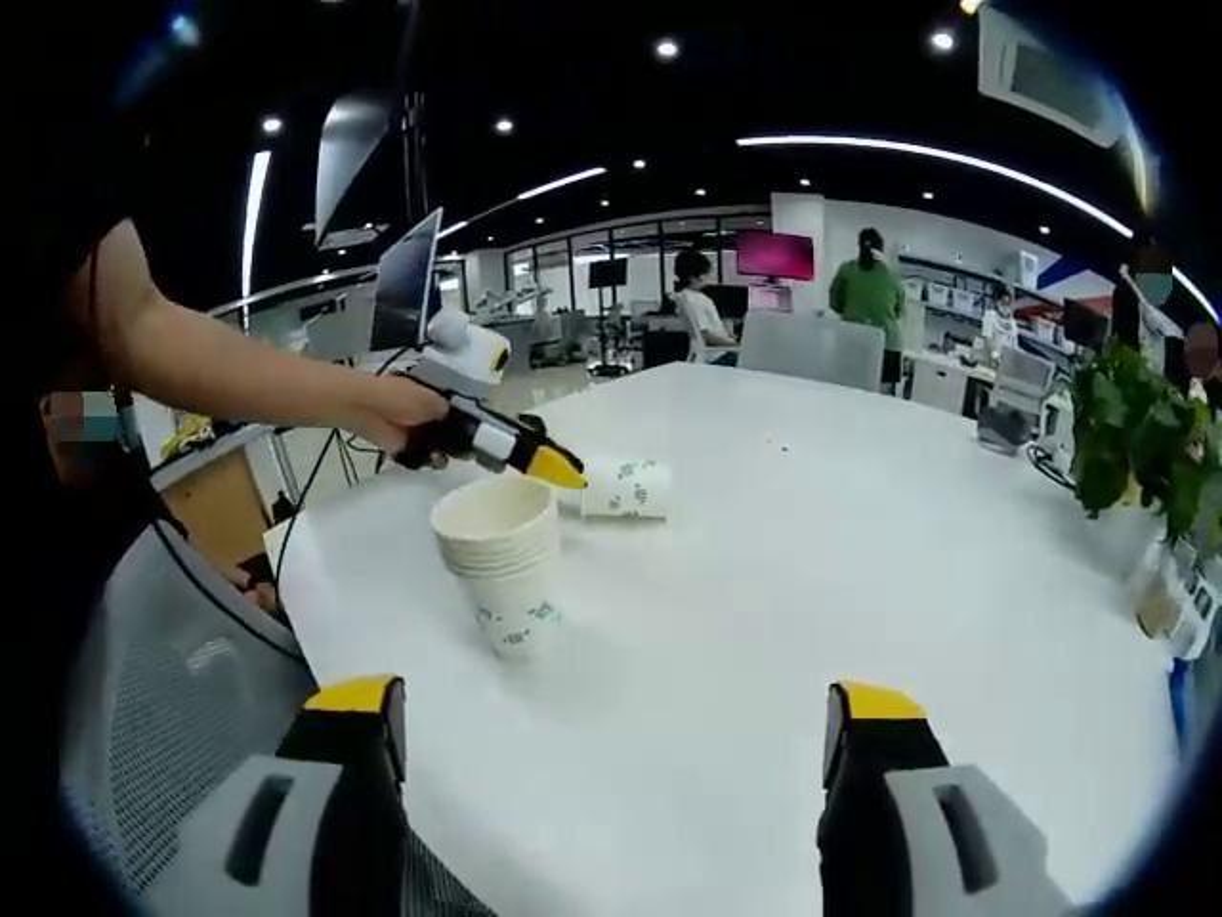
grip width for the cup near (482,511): 58 millimetres
